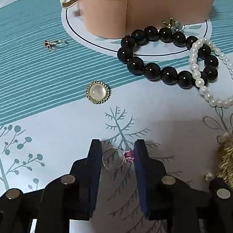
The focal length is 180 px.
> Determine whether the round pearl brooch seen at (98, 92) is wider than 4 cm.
No.
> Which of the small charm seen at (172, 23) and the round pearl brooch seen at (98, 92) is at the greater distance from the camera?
The small charm.
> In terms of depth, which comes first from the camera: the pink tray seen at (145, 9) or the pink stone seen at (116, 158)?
The pink stone.
